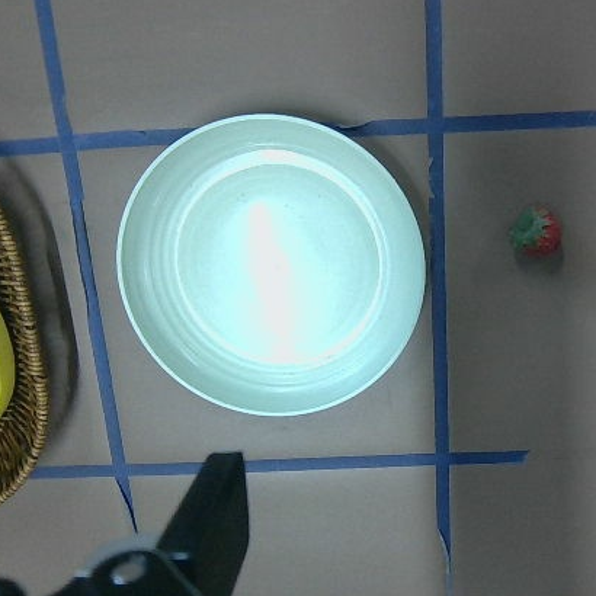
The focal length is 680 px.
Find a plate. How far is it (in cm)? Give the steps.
Location: (269, 246)
Edges: (117, 265), (423, 265)
Apparent span = 423 - 117 = 306 px
True span ≈ 19.7 cm
Depth = focal length · true span / apparent span = 680 · 19.7 / 306 = 43.8 cm
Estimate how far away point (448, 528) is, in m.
0.518
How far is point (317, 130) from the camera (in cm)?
41.2
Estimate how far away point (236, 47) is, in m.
0.421
